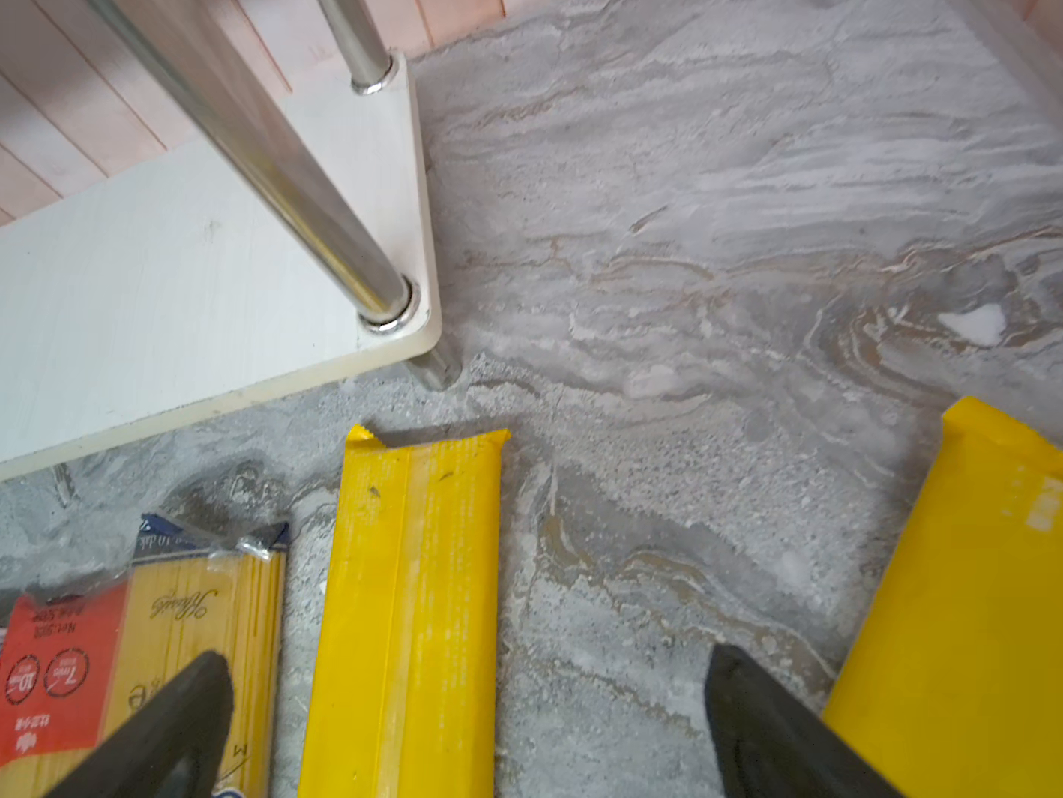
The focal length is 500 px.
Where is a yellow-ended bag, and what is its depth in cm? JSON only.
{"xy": [399, 760], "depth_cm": 19.7}
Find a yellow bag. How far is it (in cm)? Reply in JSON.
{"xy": [1028, 682], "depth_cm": 14.6}
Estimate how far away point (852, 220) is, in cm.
24.5
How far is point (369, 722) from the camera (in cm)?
20.5
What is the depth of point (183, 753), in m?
0.079
